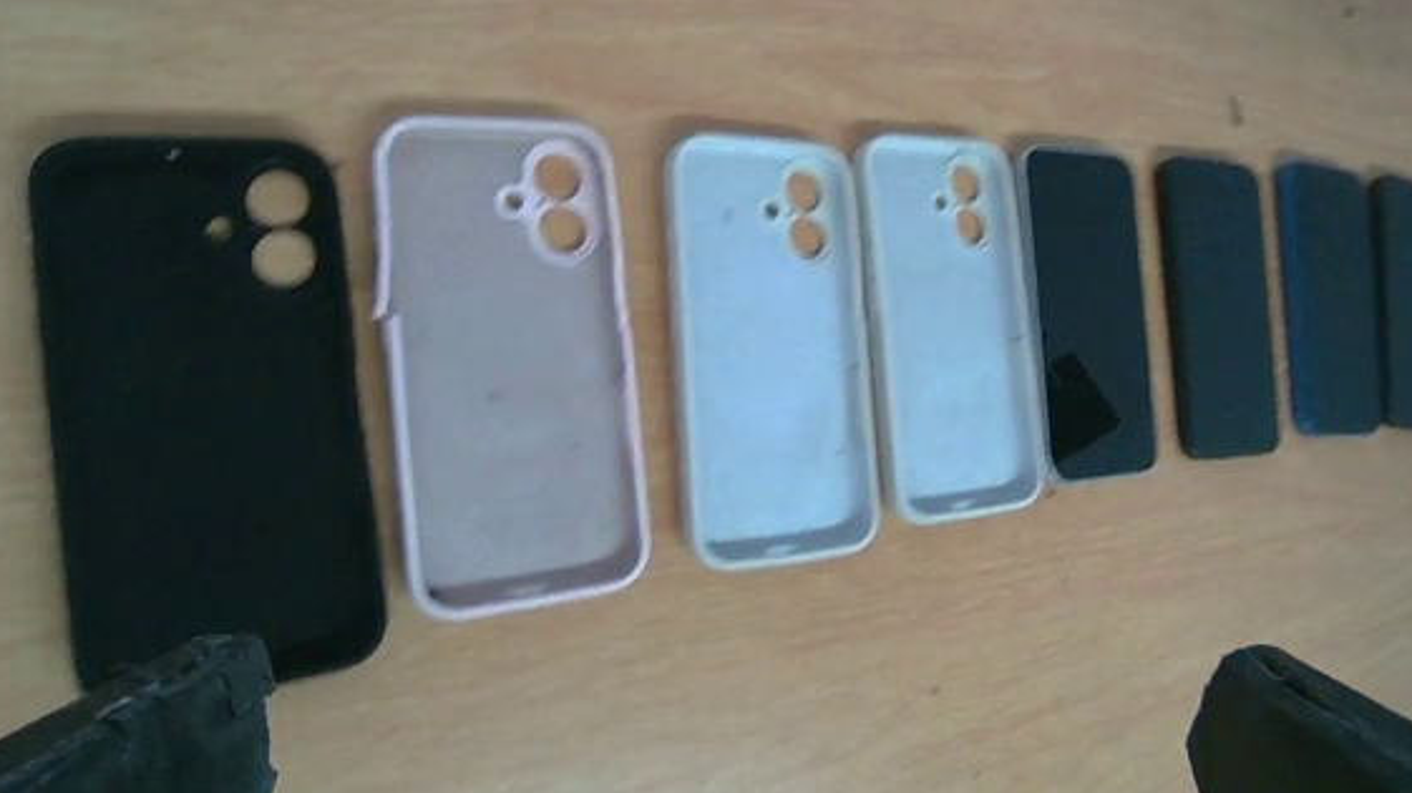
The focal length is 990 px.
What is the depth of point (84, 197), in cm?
25.8
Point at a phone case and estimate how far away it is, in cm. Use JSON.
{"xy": [502, 300], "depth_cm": 31.0}
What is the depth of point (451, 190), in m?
0.306
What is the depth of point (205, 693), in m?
0.083
